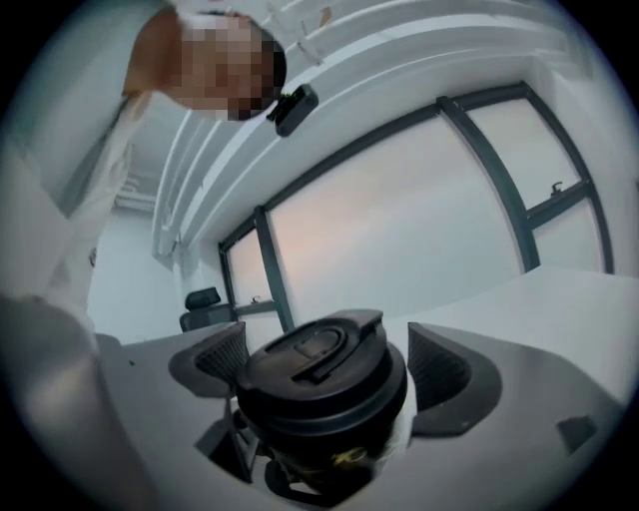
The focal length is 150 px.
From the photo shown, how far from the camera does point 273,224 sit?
131.0cm

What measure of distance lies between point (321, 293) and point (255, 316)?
870 mm

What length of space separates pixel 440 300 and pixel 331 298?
672mm

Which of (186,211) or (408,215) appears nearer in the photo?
(408,215)

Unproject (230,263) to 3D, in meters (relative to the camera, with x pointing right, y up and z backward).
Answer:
(-1.138, -0.121, -1.699)

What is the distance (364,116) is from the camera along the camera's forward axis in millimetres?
696

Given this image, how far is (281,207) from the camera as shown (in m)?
1.262

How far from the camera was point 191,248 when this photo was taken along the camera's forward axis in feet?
5.683

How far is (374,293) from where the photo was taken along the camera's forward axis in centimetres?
87.1

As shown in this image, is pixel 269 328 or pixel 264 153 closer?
pixel 264 153

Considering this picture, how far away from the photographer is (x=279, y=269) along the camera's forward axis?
4.112 feet

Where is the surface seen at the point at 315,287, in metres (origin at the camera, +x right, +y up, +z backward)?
(-0.053, -0.247, -1.086)

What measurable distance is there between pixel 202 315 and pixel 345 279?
1.284 metres

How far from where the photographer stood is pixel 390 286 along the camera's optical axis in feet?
2.707

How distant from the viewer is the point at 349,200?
0.955 metres

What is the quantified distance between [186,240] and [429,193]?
266.8 cm

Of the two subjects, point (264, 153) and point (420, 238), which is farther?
point (264, 153)

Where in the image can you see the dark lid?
(319, 369)
